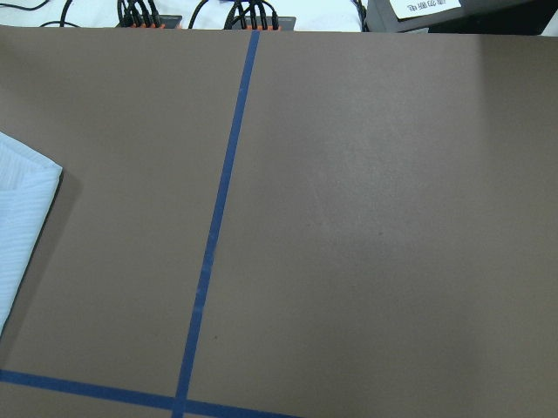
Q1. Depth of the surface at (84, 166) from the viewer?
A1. 43.2 cm.

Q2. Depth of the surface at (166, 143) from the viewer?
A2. 43.1 cm.

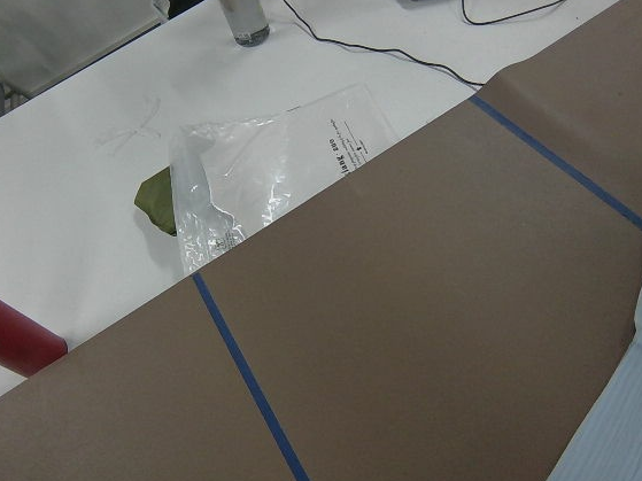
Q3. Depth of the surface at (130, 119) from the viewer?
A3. 96.1 cm.

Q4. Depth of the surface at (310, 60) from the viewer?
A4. 93.7 cm.

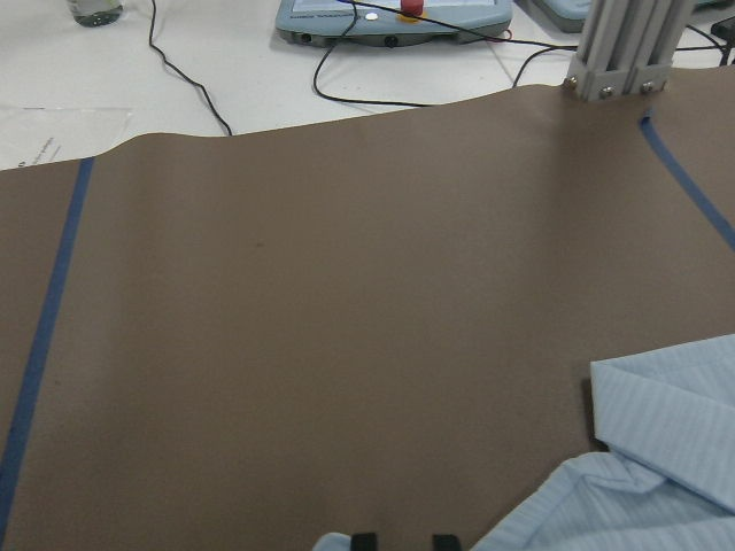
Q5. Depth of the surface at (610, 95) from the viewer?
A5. 39.4 cm.

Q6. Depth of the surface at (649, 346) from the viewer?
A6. 27.2 cm.

